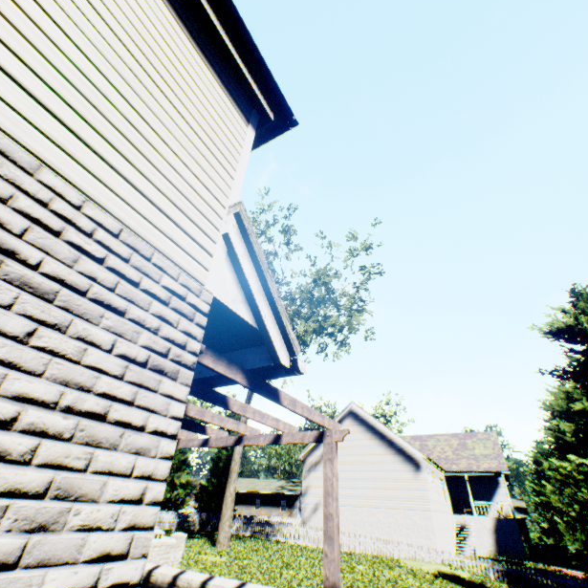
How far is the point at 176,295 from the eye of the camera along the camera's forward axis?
2.31 meters

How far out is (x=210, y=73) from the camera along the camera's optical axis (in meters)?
3.63

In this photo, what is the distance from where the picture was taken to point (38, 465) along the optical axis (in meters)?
1.36

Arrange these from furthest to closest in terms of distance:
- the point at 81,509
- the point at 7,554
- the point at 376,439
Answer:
1. the point at 376,439
2. the point at 81,509
3. the point at 7,554

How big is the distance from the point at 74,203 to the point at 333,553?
15.1 ft

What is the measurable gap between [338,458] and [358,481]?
90.0 inches

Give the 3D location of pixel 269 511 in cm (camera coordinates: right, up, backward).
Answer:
(-410, -3495, -4927)

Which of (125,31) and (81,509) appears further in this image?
(125,31)

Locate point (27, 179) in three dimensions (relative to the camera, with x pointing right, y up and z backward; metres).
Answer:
(-1.42, 0.61, -1.61)

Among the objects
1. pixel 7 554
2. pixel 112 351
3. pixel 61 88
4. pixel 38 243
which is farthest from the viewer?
pixel 61 88

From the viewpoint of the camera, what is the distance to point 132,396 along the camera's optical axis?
1.82 metres

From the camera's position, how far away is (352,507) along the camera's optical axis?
2375 centimetres

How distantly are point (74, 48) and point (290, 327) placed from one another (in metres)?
2.81

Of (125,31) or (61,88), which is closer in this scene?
(61,88)

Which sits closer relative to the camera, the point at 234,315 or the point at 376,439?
the point at 234,315

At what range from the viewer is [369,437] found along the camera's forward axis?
25.8m

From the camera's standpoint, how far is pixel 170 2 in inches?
128

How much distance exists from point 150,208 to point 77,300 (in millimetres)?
924

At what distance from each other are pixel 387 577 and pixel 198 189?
58.9 feet

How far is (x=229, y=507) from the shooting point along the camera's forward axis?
18.5m

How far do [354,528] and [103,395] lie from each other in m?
27.8

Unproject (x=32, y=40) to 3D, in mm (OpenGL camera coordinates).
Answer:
(-1578, 1522, -1827)

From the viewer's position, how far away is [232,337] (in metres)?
3.34
